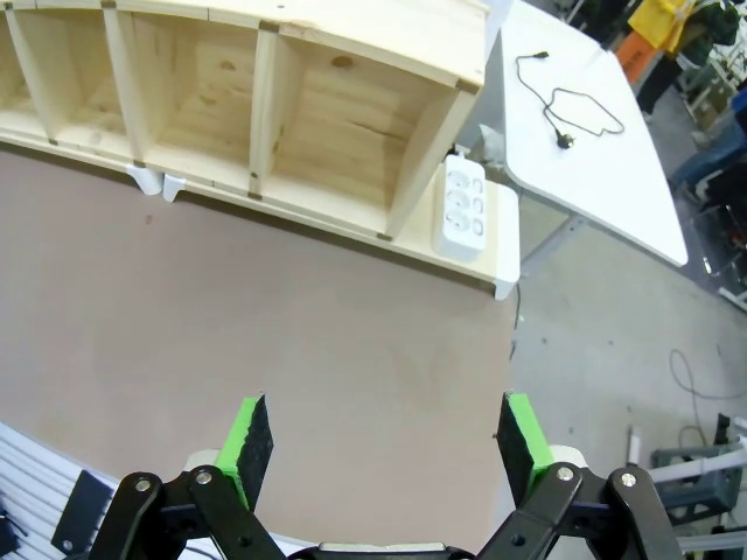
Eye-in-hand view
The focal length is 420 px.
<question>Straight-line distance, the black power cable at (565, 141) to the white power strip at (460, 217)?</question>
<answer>22 in.</answer>
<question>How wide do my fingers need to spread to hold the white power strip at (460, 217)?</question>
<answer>3 in.</answer>
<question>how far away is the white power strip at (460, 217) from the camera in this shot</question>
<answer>24 in.</answer>
